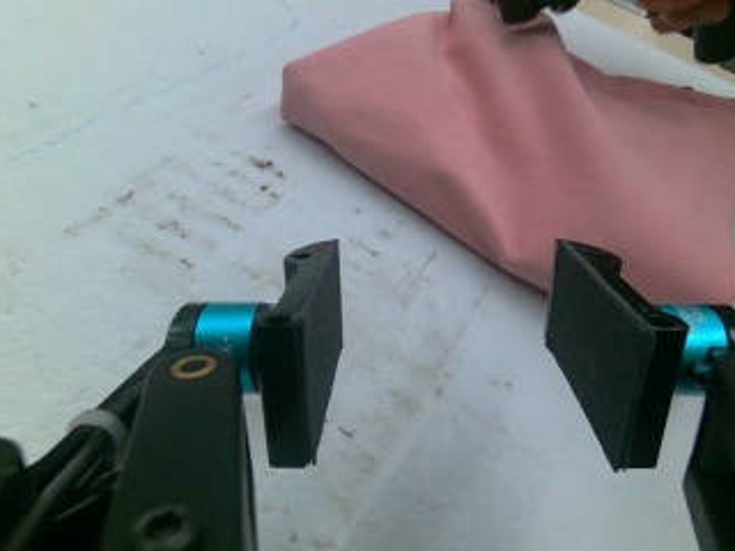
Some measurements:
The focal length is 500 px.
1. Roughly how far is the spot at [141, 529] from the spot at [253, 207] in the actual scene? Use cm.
14.6
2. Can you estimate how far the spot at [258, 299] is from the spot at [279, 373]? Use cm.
8.3
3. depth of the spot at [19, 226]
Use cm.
16.2
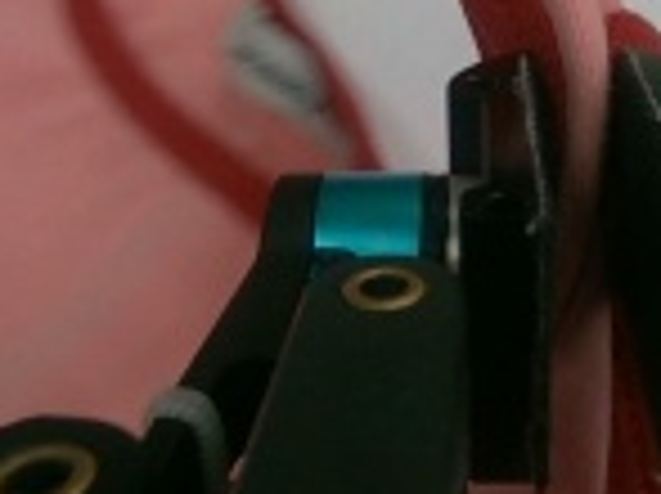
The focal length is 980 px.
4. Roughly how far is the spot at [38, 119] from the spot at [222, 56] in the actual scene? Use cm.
4.1
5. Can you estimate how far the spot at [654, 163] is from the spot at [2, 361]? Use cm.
15.0
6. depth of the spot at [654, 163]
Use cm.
8.2
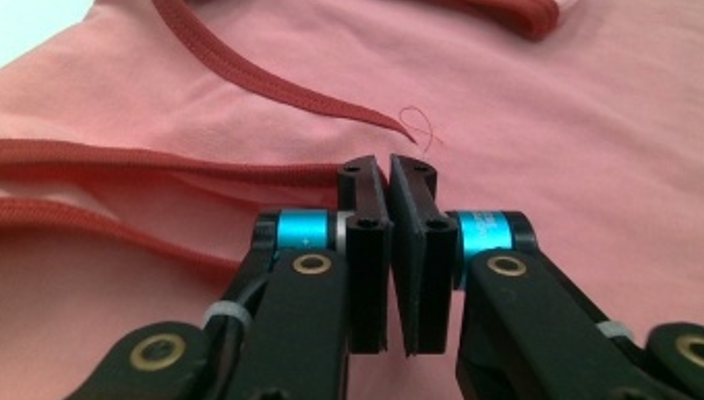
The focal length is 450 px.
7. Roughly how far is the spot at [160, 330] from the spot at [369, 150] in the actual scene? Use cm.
9.1
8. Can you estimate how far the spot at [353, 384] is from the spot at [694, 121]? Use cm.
15.8
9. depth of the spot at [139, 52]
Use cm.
16.1
